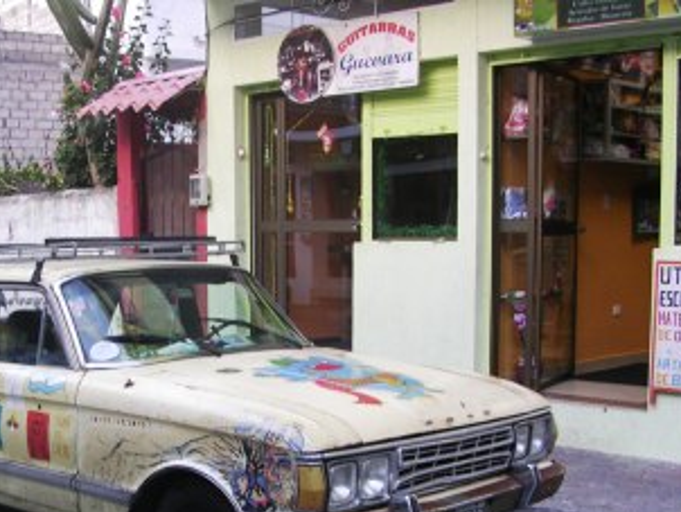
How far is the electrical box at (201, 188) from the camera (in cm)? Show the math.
Endpoints: (197, 172), (198, 208)
Physical size ~ 32.1 cm
Size in pixels = sqrt((198 - 197)**2 + (208 - 172)**2) = 36 px
Focal length ~ 1110 px
Distance = focal length * physical size / size in pixels = 1110 * 32.1 / 36 = 989.8 cm
